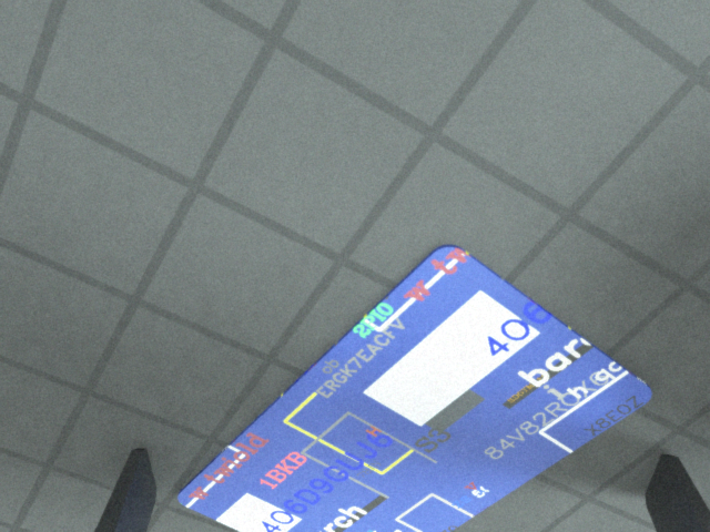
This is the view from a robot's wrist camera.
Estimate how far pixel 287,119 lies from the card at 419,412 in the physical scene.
63 millimetres
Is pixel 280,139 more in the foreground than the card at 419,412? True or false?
true
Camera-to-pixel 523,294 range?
110 millimetres
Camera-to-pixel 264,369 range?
121 millimetres
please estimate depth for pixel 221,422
129 millimetres
